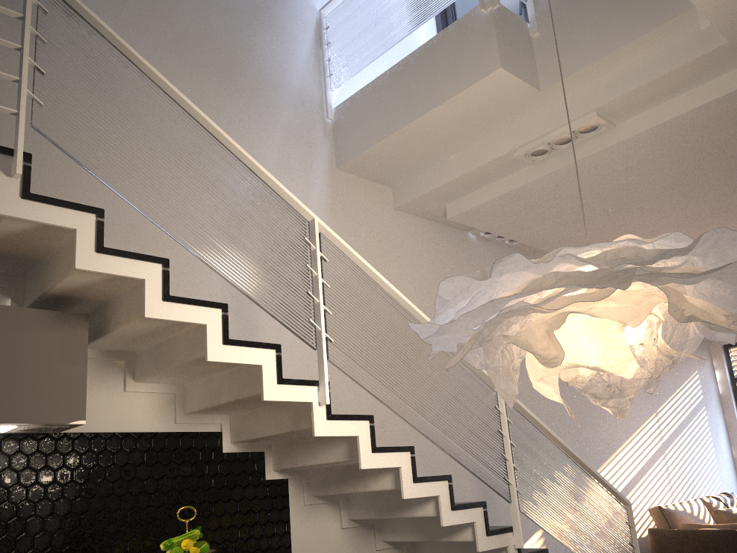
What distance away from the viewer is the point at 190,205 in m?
3.06

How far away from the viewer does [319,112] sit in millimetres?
5266

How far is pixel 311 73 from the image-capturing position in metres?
5.34

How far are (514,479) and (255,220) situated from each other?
229 centimetres

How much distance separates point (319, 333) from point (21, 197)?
58.4 inches

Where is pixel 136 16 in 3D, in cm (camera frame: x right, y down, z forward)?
(-149, -167, 433)

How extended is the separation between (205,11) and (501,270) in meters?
3.79

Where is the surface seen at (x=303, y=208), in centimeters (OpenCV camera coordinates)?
(-34, -36, 352)

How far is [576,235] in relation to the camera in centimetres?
617

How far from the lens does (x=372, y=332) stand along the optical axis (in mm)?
3630

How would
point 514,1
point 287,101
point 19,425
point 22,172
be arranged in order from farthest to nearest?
point 514,1, point 287,101, point 19,425, point 22,172

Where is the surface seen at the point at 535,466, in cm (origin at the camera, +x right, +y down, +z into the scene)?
(111, 126, 432)

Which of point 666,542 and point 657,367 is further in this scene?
point 666,542

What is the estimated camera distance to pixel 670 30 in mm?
3930

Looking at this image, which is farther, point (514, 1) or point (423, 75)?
point (514, 1)

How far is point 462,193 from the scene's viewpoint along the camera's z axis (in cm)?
538

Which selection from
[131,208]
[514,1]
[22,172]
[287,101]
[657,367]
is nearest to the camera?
[657,367]

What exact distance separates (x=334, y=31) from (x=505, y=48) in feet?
5.63

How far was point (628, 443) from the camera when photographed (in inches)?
284

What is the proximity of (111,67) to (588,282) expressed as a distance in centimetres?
235

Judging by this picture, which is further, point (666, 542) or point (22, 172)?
point (666, 542)

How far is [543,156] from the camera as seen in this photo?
4811 mm

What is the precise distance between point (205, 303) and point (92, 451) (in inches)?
42.3
